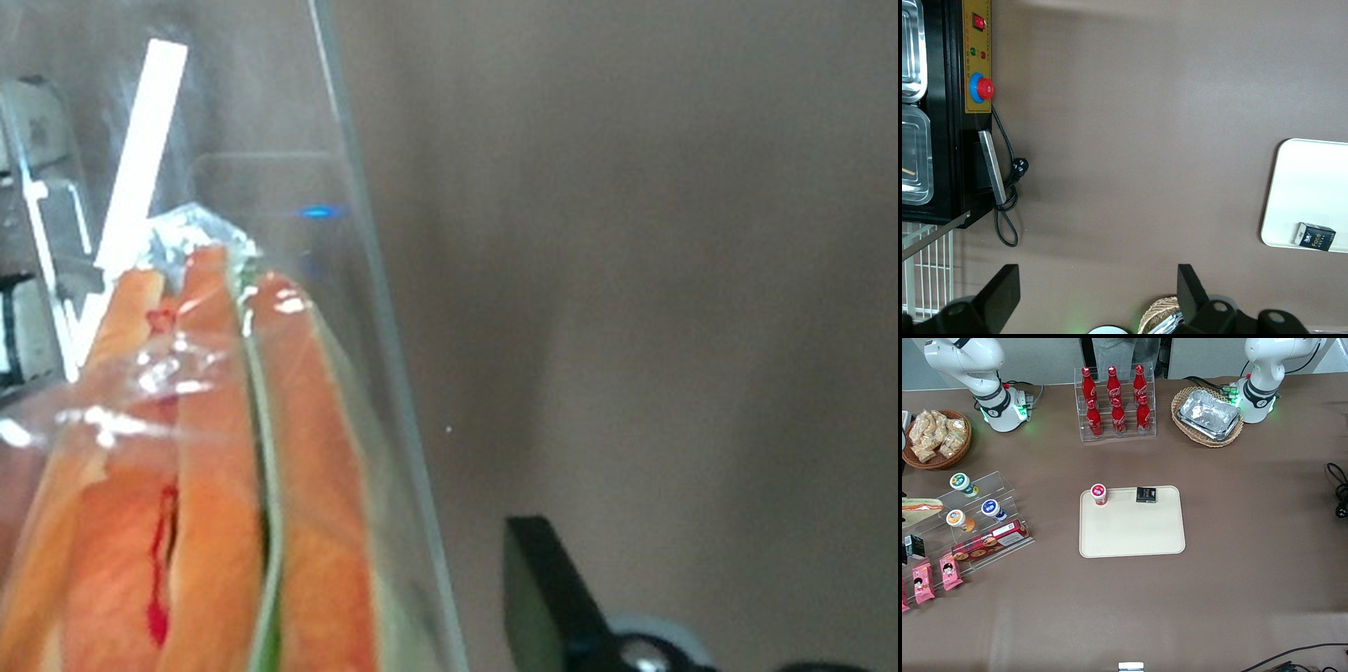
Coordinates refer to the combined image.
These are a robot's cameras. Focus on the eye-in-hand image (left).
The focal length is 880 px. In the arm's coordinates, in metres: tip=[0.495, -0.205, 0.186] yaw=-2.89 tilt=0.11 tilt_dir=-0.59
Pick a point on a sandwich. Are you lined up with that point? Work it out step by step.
Sandwich: at (188, 556)
Going straight down, the gripper lands at: (267, 531)
Gap right in the image: about -0.005 m
Gap up in the image: about 0.012 m, after correcting for the viewing angle (in raw pixels, the point is below the landing spot)
Image right, in the arm's axes = (cos(yaw), sin(yaw)) = (cos(-2.89), sin(-2.89)) = (-0.969, -0.249)
Image up, in the arm's axes = (-sin(yaw), cos(yaw)) = (0.249, -0.969)
Move = gap right * image right + gap up * image up = -0.005 * (-0.969, -0.249) + 0.012 * (0.249, -0.969) = (0.008, -0.010) m
New position = tip + move = (0.495, -0.205) + (0.008, -0.010) = (0.503, -0.215) m
Length of the move = sqrt(0.008^2 + (-0.010)^2) = 0.013 m
Lined up (within 0.02 m)? 0.013 < 0.02, so yes
